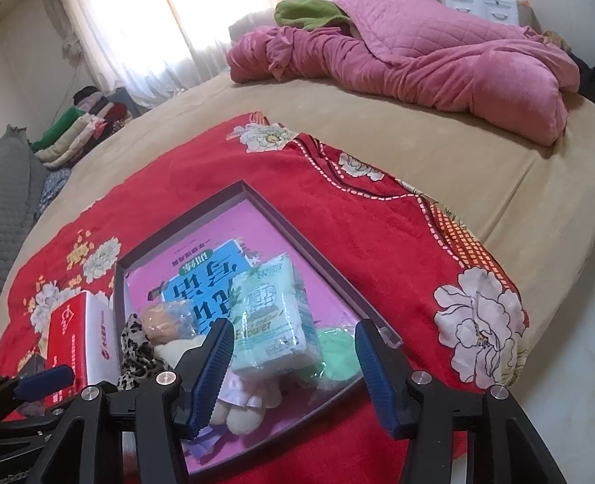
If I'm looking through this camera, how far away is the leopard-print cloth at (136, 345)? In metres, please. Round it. Estimated at 0.17 metres.
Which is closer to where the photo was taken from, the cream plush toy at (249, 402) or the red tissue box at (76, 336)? The cream plush toy is the nearer one.
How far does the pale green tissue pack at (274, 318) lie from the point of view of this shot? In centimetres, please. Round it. Somewhere near 16 centimetres.
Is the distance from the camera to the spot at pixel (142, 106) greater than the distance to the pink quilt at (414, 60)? yes
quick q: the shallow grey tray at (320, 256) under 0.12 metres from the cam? no
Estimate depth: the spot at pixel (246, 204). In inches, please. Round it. About 15 inches.
